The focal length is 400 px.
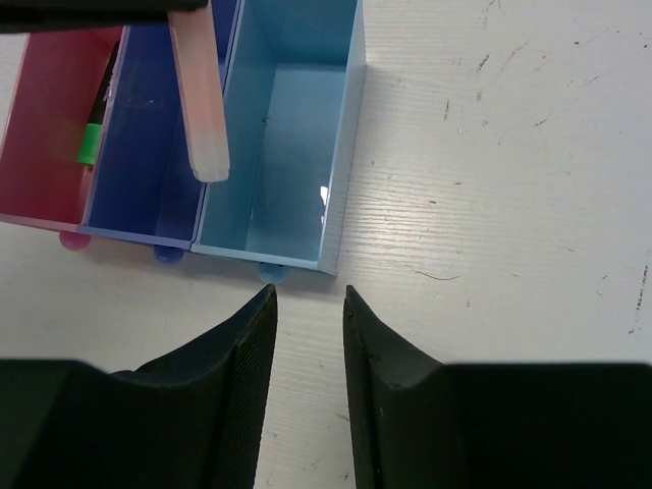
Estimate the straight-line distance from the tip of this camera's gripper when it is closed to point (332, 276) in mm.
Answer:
135

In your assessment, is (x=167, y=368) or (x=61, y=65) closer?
(x=167, y=368)

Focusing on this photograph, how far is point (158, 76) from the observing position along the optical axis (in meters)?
0.29

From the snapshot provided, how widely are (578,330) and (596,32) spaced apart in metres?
0.21

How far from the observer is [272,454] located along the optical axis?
10.80 inches

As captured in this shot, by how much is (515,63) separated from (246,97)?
0.633 ft

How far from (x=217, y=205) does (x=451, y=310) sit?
167 mm

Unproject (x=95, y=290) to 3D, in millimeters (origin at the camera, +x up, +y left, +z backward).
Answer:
(-32, 182, -312)

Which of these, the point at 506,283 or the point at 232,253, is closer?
the point at 232,253

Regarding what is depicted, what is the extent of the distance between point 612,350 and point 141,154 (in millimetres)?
339

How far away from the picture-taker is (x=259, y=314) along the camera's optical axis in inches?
4.45

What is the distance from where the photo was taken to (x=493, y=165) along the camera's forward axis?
276 millimetres

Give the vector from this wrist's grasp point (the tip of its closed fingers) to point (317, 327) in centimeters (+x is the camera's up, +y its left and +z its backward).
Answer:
(-3.8, 0.0, -13.1)

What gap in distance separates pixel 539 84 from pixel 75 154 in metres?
0.35

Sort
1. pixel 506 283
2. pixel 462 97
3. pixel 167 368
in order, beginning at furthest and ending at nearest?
pixel 462 97
pixel 506 283
pixel 167 368

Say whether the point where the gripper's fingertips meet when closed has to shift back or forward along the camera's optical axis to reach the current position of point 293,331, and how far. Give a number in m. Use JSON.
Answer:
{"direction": "forward", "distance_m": 0.134}

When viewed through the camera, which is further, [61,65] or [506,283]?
[61,65]

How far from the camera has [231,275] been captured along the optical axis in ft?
0.97

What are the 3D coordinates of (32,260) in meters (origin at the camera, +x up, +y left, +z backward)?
(-0.008, 0.242, -0.324)

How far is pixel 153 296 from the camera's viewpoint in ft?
0.99

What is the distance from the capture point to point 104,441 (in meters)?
0.04

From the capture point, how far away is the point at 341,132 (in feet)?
0.75

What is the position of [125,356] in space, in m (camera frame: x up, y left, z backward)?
(-0.080, 0.152, -0.301)

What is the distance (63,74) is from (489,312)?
35.0cm

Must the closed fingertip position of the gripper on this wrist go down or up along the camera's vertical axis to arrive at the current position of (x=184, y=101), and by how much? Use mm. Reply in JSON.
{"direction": "up", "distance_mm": 72}

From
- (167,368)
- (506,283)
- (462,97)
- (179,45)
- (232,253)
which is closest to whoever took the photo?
(167,368)

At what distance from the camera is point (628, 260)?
0.26m
